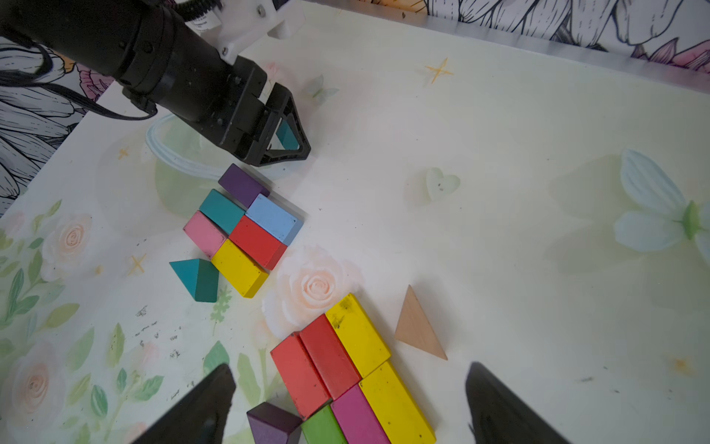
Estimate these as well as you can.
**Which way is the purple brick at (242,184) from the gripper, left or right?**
Left

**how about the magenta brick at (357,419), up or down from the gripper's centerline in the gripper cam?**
Down

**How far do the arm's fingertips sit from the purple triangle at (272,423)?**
15.2 centimetres

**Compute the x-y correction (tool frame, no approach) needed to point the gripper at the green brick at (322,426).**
2.2 centimetres left / 13.2 centimetres down

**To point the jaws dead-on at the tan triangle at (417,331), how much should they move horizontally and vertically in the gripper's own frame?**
5.2 centimetres right / 6.1 centimetres down

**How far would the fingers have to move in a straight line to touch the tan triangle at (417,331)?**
11.1 centimetres

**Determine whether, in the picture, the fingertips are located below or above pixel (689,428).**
Above

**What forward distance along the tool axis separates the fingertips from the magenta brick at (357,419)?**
5.1 centimetres

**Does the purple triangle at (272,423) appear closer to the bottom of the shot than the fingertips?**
Yes

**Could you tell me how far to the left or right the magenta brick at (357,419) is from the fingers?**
0.6 centimetres right

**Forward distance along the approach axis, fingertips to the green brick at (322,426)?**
5.1 centimetres

